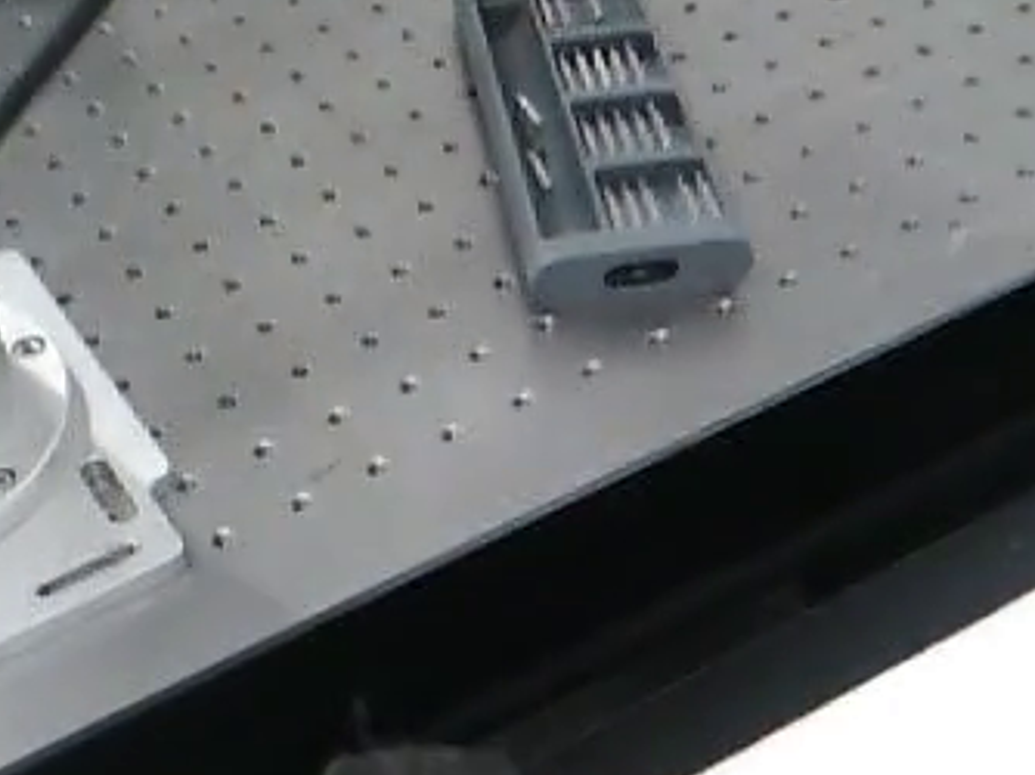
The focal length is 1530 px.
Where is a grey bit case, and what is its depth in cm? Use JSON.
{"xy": [608, 131], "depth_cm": 51.9}
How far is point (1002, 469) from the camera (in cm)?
51.0
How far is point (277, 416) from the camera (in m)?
0.456
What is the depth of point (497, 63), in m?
0.553
